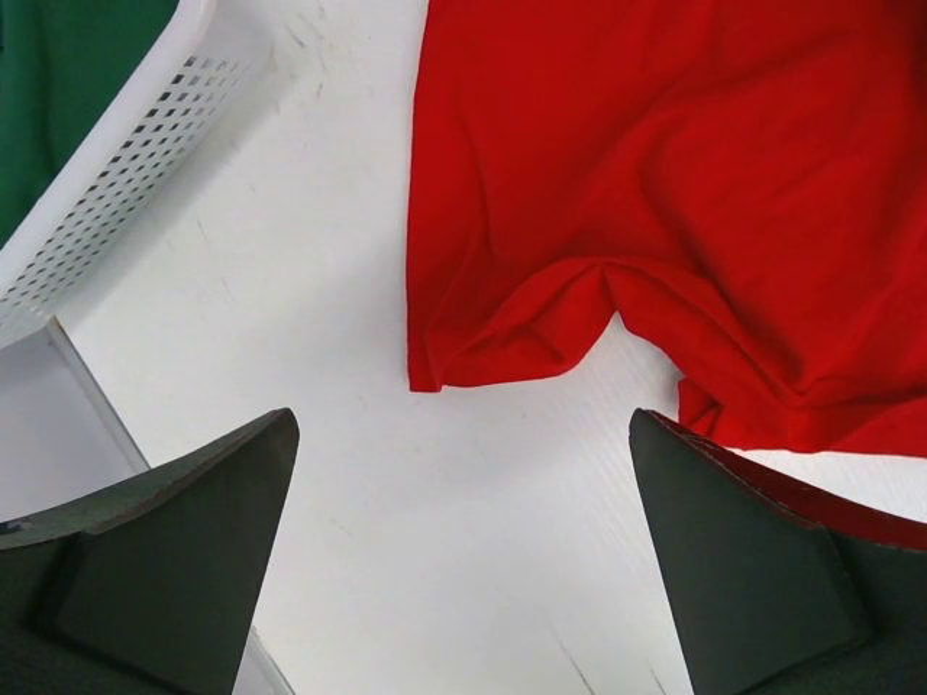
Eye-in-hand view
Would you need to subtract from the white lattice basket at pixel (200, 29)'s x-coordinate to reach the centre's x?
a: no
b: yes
a
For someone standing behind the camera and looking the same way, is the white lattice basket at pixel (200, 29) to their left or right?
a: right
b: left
b
